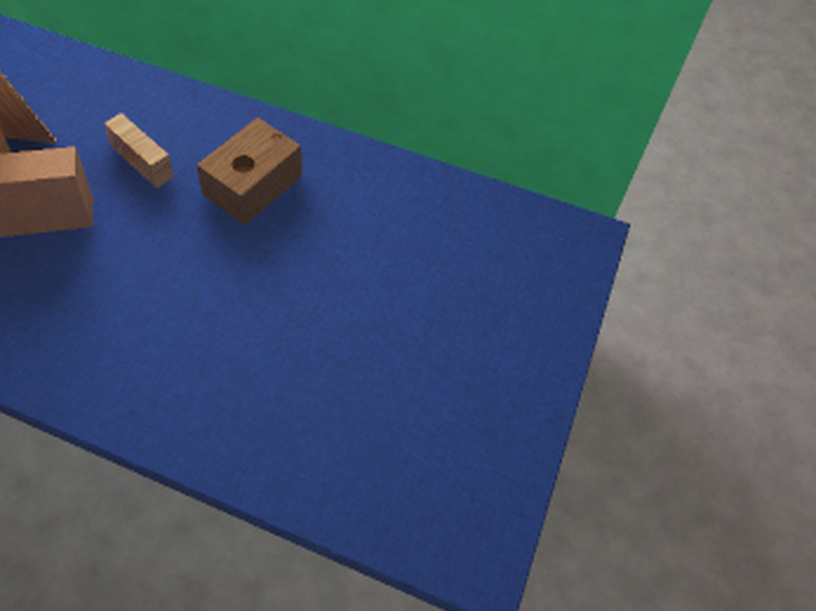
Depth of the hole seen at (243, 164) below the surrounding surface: 0.023 meters
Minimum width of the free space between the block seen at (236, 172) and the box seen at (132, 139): 0.052 meters
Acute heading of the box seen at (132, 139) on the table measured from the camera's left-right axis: 43°
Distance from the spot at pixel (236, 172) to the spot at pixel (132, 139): 0.163 meters
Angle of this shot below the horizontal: 58°
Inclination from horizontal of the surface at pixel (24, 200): 90°
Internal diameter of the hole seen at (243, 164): 0.030 meters
